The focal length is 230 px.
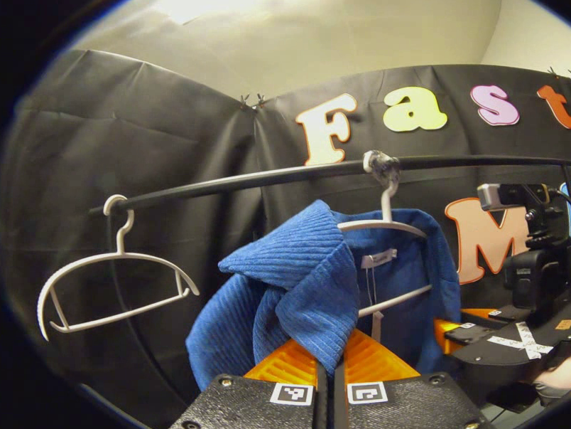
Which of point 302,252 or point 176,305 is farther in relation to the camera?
point 176,305

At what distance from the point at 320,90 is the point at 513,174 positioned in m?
0.864

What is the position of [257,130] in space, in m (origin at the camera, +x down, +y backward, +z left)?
(-0.471, -1.065, 0.155)

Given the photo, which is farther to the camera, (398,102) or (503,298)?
(398,102)

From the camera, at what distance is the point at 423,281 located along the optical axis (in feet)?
0.682

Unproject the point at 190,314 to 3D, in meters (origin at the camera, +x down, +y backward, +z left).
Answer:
(0.336, -0.591, 0.304)

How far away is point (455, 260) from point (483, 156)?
43.4 cm

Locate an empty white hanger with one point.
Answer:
(114, 293)

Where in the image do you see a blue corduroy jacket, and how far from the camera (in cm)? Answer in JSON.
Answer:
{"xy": [295, 293], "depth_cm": 11.1}

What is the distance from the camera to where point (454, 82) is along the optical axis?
0.533m

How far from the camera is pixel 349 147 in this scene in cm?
75.4

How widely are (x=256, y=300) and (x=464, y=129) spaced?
793 mm

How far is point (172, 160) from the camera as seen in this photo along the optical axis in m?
0.648

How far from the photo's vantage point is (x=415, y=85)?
2.051 feet

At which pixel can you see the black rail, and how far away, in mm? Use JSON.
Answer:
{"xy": [246, 181], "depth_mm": 233}

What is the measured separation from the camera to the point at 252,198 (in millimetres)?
945

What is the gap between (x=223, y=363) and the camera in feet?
0.359

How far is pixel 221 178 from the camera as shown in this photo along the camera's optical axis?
2.738 feet

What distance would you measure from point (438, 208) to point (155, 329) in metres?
0.885

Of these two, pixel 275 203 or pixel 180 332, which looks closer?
pixel 180 332
